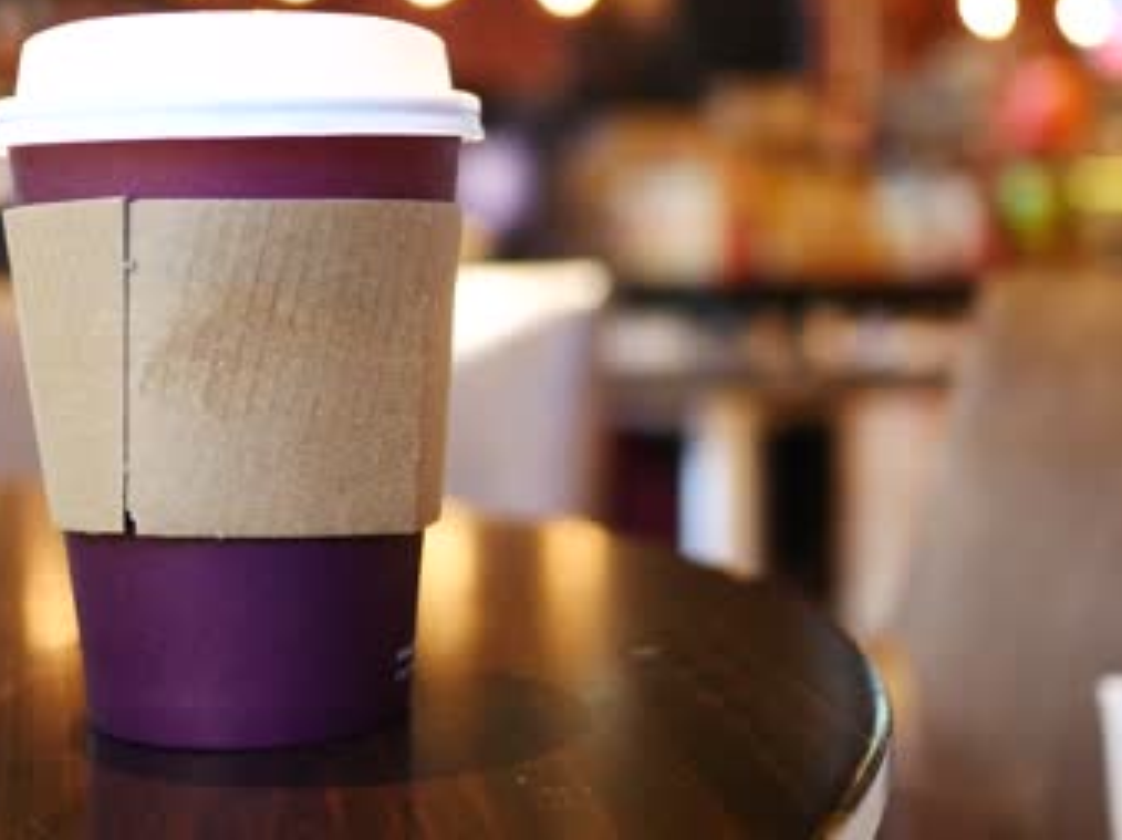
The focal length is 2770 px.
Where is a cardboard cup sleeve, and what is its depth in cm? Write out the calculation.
Location: (237, 363)
Opposite edges: (24, 350), (446, 376)
Size in the image = √((446 - 24)² + (376 - 350)²) = 423 px
Actual size ≈ 7.9 cm
Distance from the camera = focal length × actual size / size in the image = 2770 × 7.9 / 423 = 51.7 cm
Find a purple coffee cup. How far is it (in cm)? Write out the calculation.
Location: (243, 592)
Opposite edges: (243, 14), (243, 745)
Size in the image = 745 - 14 = 731 px
Actual size ≈ 13.7 cm
Distance from the camera = focal length × actual size / size in the image = 2770 × 13.7 / 731 = 51.9 cm
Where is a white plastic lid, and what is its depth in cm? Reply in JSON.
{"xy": [230, 78], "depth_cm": 50.4}
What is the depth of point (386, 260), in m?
0.517
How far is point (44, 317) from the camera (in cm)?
52.8
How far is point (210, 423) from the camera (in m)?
0.514
